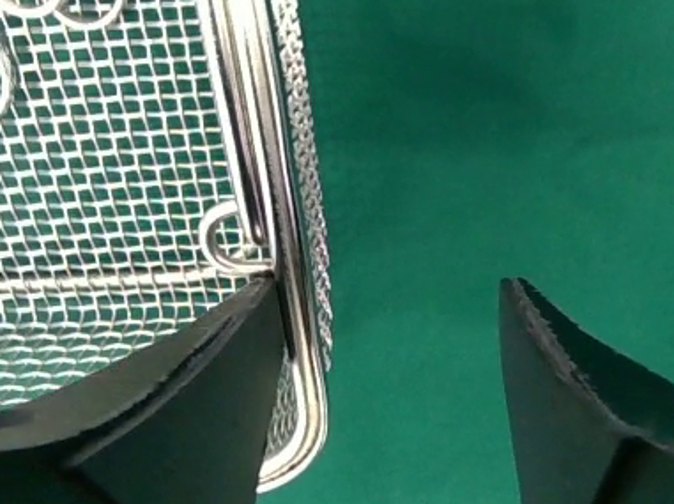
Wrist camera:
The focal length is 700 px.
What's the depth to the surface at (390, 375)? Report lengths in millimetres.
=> About 235 millimetres from the camera.
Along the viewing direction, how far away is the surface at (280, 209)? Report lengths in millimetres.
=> It's roughly 132 millimetres from the lens.
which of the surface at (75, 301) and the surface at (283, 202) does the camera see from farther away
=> The surface at (75, 301) lies farther out.
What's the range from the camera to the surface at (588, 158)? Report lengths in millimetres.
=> I'd say 188 millimetres.
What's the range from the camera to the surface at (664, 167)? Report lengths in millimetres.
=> The depth is 187 millimetres.
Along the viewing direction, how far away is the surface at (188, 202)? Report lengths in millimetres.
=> Its depth is about 203 millimetres.
